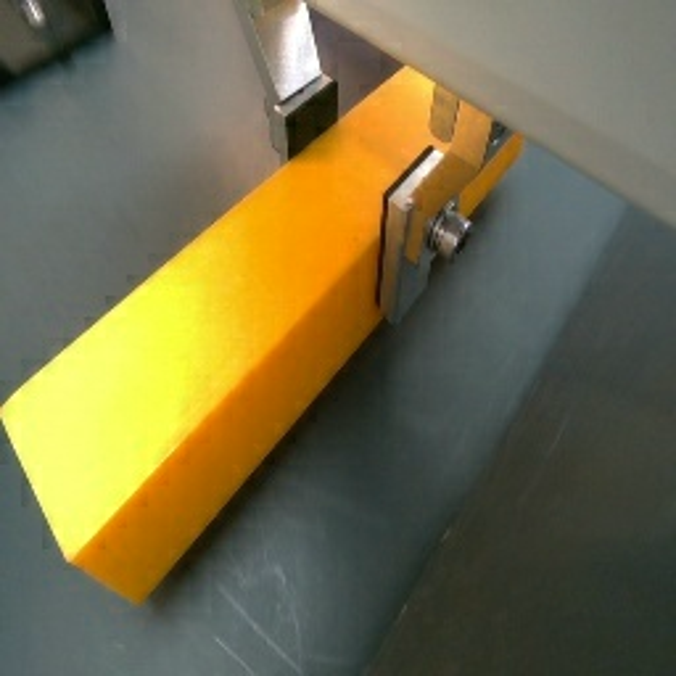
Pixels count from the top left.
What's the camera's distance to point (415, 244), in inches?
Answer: 4.3 in
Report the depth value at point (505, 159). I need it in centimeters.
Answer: 16.7 cm
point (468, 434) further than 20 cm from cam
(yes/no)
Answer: No
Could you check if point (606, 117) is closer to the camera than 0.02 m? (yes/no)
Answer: No
